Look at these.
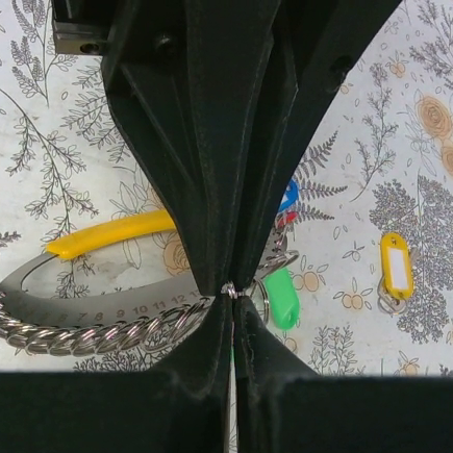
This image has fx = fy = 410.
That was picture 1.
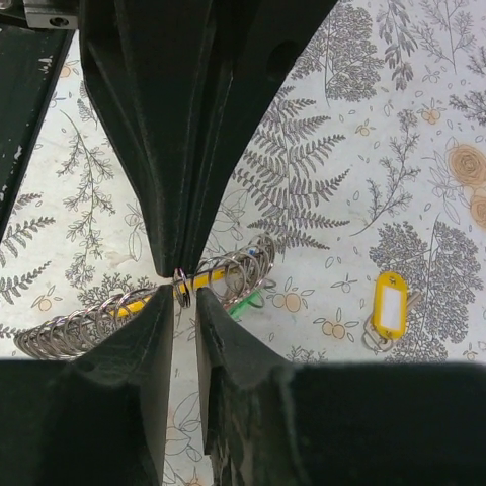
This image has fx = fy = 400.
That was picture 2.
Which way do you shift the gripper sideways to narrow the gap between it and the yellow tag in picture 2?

right

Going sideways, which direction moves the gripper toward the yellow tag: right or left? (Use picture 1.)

right

